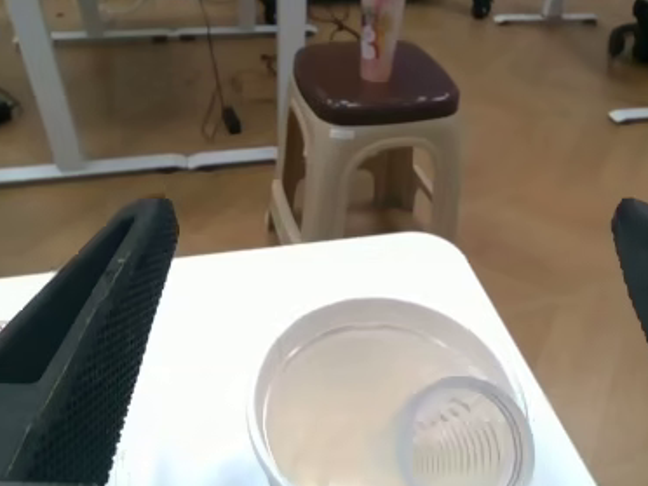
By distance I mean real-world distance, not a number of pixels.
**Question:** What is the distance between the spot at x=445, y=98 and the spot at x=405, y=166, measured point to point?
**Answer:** 42.1 cm.

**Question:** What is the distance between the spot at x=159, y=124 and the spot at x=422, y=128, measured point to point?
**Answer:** 106.0 cm.

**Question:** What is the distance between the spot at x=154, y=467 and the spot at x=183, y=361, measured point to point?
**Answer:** 5.3 cm.

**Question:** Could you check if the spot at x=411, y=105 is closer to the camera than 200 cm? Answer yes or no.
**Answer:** Yes.

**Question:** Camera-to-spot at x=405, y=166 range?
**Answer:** 143.3 cm.

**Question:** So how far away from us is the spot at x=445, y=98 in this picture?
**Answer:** 101.7 cm.

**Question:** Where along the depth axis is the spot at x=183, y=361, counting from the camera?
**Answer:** 27.2 cm.

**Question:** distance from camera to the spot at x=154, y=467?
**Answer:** 23.2 cm.

